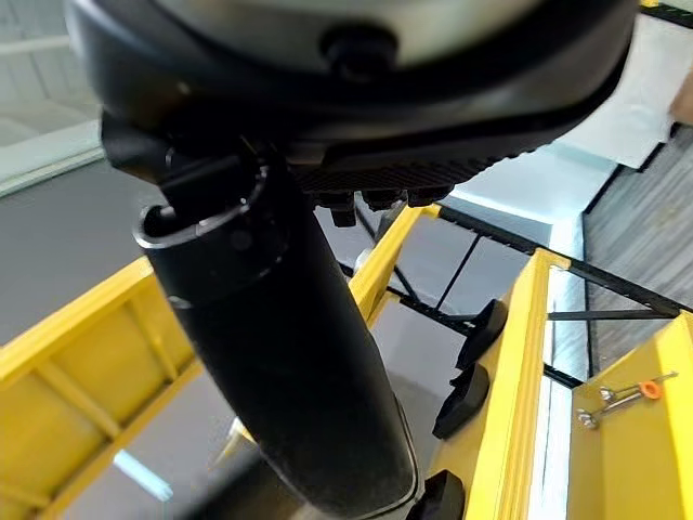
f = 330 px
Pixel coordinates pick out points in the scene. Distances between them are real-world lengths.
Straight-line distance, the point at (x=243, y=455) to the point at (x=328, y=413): 4.1 cm.
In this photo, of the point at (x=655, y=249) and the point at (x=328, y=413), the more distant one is the point at (x=655, y=249).
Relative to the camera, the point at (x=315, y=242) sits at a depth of 7.0 cm.
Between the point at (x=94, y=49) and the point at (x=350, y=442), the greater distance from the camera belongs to the point at (x=350, y=442).
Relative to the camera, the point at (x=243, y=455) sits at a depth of 9.8 cm.
